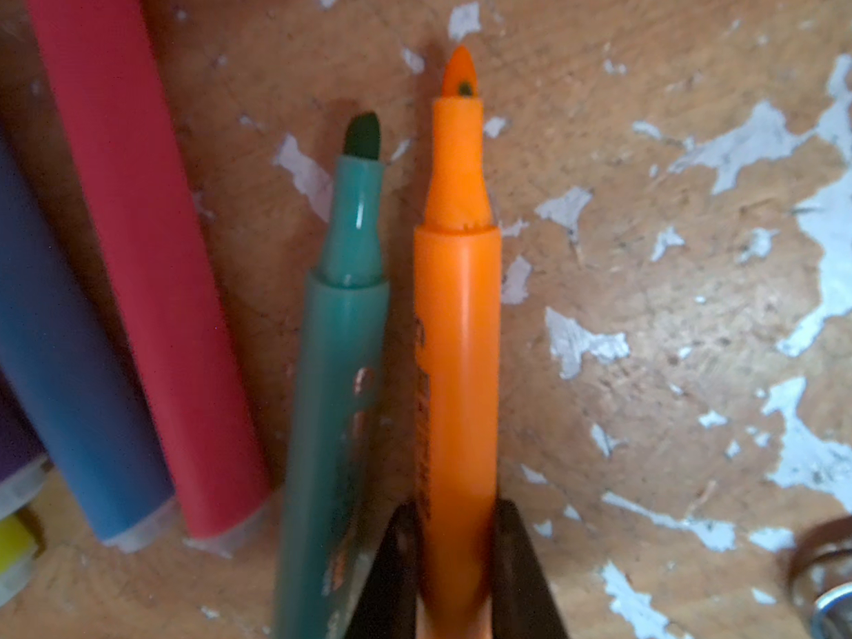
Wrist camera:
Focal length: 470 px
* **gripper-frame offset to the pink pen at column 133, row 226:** left: 5.1 cm, up: 5.8 cm, forward: 1.1 cm
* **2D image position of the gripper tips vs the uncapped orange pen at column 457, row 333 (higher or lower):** lower
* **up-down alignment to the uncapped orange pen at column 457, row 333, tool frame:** up: 4.5 cm
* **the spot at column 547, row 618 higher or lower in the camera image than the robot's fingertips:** lower
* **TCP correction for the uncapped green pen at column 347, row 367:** left: 1.6 cm, up: 3.7 cm
